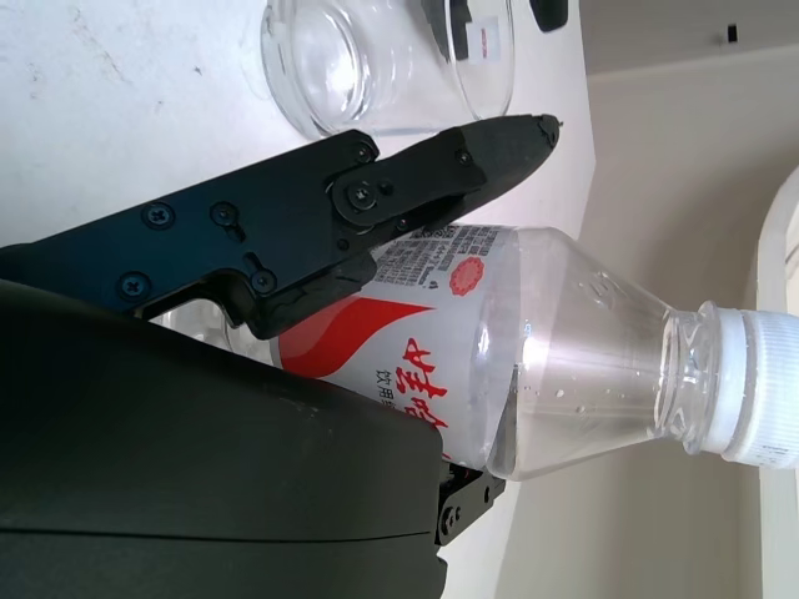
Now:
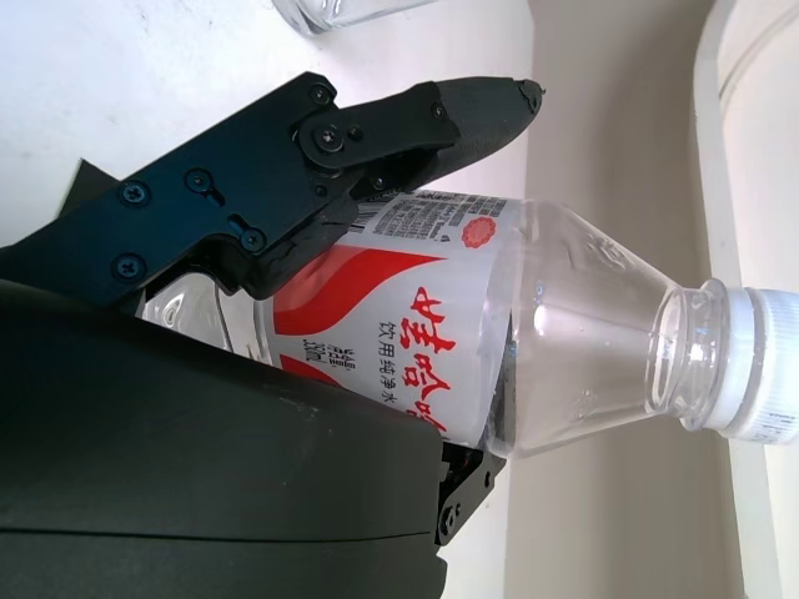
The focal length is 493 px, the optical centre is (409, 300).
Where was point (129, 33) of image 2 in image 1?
[22, 84]
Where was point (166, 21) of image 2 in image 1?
[101, 80]
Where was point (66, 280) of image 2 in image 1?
on the gripper
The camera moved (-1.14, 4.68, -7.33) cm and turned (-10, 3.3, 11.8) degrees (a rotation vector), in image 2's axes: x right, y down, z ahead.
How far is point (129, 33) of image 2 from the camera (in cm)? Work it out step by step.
Same point in image 1: (22, 84)
Lens distortion: small
With the camera's turn undone = (22, 84) rotated by (10, -3.3, -11.8) degrees = (-115, 60)
Parallax in x = -115 − 129 = -244 px
Pixels from centre = -115 − 409 = -524 px
Depth = (focal length × move right − pixels from centre × move ahead) / parallax = (493 × (-1.14) − (-524) × (-7.33)) / (-244) = (-562.02 − 3840.92) / (-244) = -4402.94 / (-244) = 18.0 cm
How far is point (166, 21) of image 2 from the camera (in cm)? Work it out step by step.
Same point in image 1: (101, 80)
Lens distortion: small
With the camera's turn undone = (101, 80) rotated by (10, -3.3, -11.8) degrees = (-25, 39)
Parallax in x = -25 − 166 = -191 px
Pixels from centre = -25 − 409 = -434 px
Depth = (focal length × move right − pixels from centre × move ahead) / parallax = (493 × (-1.14) − (-434) × (-7.33)) / (-191) = (-562.02 − 3181.22) / (-191) = -3743.24 / (-191) = 19.6 cm
